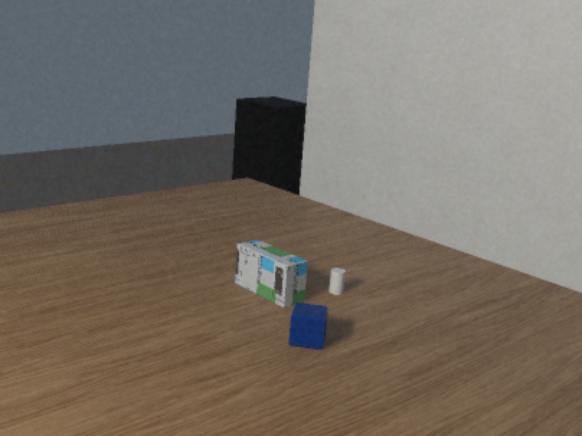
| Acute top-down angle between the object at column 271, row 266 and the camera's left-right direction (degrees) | 46 |
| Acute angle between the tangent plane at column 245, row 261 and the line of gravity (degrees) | 0 |
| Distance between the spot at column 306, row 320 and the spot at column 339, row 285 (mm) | 160 |
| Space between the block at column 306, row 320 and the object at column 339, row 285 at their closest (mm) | 120 |
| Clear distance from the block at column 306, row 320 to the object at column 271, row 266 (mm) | 63 |
